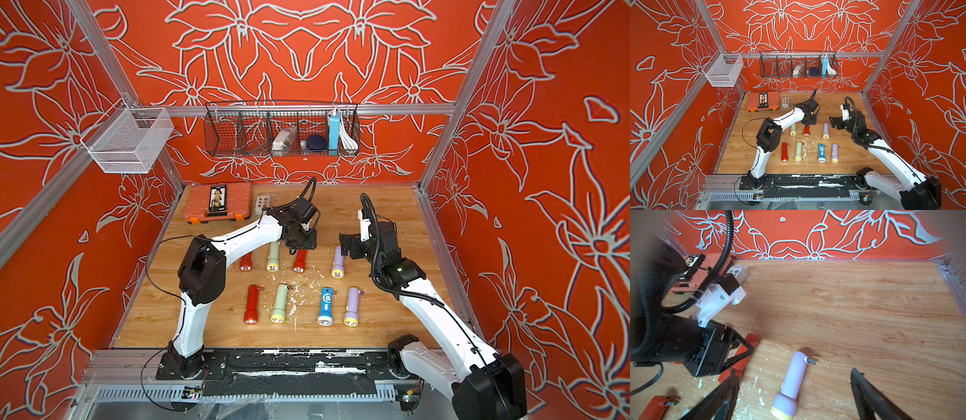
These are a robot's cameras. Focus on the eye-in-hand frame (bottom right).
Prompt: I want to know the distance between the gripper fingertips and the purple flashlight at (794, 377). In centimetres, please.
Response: Roughly 17.4 centimetres

